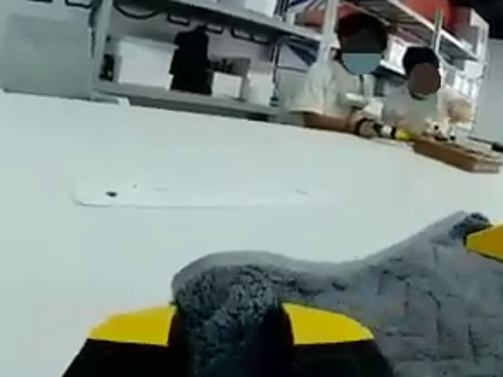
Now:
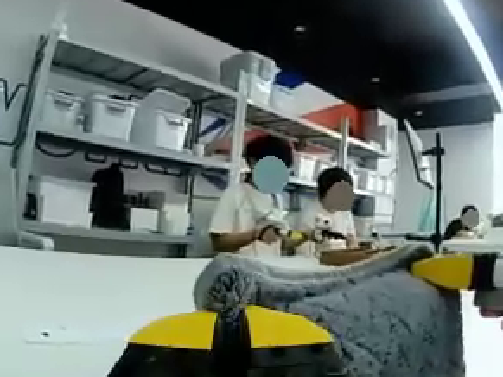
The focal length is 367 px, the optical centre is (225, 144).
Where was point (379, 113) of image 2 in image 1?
[472, 13]
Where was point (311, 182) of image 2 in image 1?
[400, 68]
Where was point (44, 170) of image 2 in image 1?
[123, 31]
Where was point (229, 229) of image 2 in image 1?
[315, 108]
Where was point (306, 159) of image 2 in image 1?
[398, 45]
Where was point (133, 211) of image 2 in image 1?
[216, 77]
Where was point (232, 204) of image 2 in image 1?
[319, 82]
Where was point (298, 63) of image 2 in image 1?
out of view
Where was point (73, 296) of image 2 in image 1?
[146, 150]
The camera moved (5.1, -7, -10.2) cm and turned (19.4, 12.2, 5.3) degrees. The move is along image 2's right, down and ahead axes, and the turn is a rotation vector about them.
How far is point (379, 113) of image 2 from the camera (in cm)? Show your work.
In image 1: (472, 13)
Lens distortion: too large to triangulate
Estimated depth ~ 522.6 cm
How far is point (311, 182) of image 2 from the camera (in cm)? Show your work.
In image 1: (400, 68)
Lens distortion: too large to triangulate
Estimated depth ~ 340.3 cm
